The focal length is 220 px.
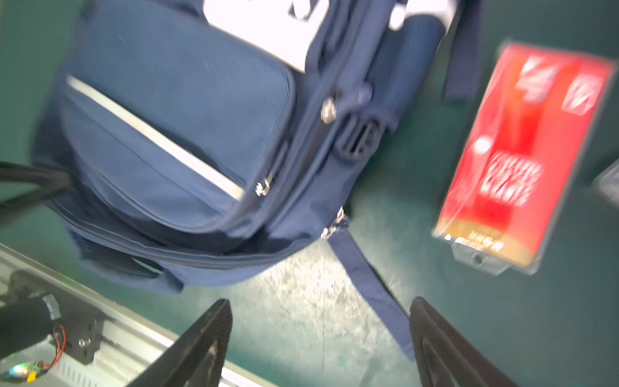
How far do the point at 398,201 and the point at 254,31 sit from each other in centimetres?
18.7

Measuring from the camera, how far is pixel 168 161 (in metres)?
0.18

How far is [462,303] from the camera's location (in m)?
0.20

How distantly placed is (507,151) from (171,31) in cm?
29.4

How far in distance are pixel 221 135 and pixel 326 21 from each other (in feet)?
0.35

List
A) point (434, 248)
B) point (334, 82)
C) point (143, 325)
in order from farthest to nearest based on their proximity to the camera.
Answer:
point (143, 325)
point (434, 248)
point (334, 82)

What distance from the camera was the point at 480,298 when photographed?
198 millimetres

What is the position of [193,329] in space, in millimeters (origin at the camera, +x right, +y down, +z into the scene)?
(-40, 45, 75)

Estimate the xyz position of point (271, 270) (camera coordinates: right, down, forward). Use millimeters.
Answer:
(-44, 84, 252)

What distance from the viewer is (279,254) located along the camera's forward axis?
0.18m

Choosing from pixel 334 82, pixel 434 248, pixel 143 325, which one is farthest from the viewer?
pixel 143 325

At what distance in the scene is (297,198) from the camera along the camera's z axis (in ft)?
0.57

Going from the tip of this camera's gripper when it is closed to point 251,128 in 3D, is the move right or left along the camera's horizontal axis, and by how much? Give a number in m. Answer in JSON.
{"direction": "left", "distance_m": 0.043}

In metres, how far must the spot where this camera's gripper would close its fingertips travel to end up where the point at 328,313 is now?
0.16

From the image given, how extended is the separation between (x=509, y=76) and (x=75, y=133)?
396 millimetres

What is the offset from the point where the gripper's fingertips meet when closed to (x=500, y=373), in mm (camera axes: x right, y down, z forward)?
(51, -5, -36)

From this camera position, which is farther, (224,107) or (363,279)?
(363,279)

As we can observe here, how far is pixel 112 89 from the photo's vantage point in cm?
20.1

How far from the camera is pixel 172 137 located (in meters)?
0.18

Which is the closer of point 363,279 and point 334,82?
point 334,82

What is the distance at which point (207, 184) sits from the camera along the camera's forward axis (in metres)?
0.17

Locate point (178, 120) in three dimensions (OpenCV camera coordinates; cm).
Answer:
(-10.8, -5.5, 17.8)

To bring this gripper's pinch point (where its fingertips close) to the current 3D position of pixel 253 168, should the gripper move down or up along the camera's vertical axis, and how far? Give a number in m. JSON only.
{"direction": "up", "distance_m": 0.067}

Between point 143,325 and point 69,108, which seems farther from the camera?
point 143,325

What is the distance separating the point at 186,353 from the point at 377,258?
18.9cm

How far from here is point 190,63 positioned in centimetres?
17.6

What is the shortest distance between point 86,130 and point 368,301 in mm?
319
